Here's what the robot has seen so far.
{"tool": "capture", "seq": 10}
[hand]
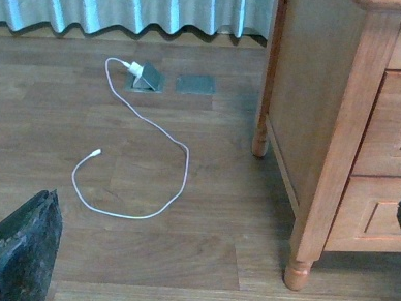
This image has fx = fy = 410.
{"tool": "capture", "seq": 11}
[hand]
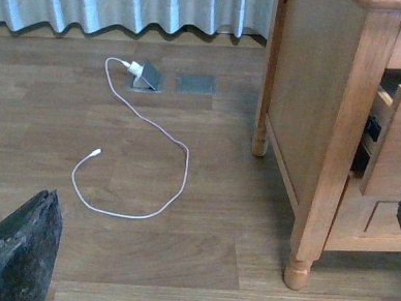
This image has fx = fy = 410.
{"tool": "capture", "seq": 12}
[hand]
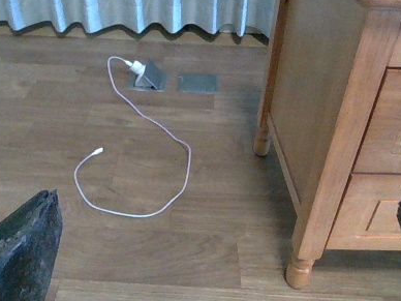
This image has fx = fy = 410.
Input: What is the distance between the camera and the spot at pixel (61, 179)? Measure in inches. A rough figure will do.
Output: I'd say 36 inches.
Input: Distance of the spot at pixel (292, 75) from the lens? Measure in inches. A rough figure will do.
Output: Somewhere near 28 inches.
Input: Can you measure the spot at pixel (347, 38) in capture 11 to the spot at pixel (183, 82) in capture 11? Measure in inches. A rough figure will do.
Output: I'd say 35 inches.
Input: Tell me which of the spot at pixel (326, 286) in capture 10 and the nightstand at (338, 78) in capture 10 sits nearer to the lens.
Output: The nightstand at (338, 78) in capture 10, I think.
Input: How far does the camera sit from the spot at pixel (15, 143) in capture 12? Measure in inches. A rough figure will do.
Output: Looks like 40 inches.
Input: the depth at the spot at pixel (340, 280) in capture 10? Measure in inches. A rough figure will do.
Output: It's roughly 29 inches from the lens.
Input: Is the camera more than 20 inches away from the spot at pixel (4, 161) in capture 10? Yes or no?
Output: yes
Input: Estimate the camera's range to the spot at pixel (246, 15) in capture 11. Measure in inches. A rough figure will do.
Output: Around 61 inches.
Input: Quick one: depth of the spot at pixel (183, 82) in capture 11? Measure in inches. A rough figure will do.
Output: Around 52 inches.
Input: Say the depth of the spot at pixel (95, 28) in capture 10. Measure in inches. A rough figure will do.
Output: Maybe 61 inches.
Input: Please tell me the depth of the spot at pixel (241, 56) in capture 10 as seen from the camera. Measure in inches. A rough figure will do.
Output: I'd say 59 inches.
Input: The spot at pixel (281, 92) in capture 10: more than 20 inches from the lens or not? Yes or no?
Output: yes
